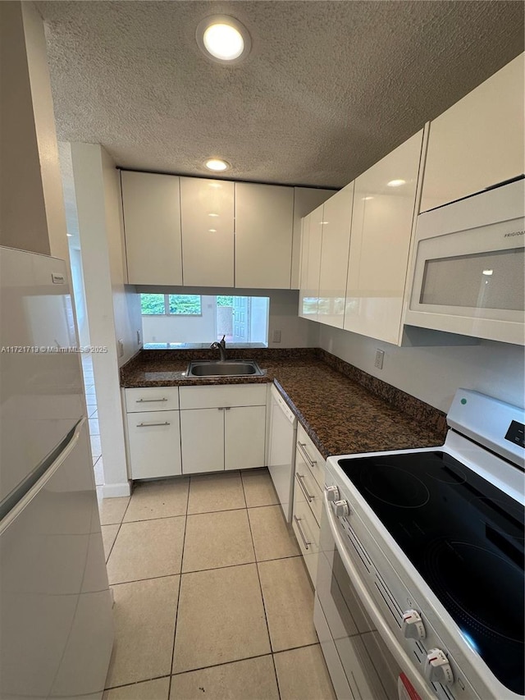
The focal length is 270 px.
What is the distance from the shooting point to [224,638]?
1.28 m

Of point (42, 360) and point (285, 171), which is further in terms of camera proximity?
point (285, 171)

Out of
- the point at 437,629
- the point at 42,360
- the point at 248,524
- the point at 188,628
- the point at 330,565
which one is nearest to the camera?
the point at 437,629

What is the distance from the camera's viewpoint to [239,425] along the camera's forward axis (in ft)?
7.14

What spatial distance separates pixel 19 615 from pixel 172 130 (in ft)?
6.40

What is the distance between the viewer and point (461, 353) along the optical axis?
1.22m

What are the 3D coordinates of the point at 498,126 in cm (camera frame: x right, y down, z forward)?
(64, -60, 73)

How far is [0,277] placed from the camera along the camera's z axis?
590 mm

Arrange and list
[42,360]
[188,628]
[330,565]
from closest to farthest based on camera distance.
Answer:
[42,360] < [330,565] < [188,628]

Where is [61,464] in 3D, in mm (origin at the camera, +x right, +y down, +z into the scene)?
(-600, 343, 812)

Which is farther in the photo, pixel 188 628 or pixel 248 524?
pixel 248 524

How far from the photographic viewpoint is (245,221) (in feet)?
7.07

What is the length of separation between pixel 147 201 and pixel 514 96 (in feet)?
6.59

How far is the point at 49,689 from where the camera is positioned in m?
0.70

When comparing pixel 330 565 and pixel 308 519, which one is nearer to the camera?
pixel 330 565

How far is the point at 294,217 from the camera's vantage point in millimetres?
2234

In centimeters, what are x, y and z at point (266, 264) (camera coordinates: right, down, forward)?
(3, -71, 225)

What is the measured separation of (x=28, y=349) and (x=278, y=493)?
1835 mm

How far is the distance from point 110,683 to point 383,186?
2.41 m

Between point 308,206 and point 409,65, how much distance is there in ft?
4.12

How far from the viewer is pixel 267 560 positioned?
165 cm

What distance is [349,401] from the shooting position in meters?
1.69

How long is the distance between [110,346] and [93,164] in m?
1.12
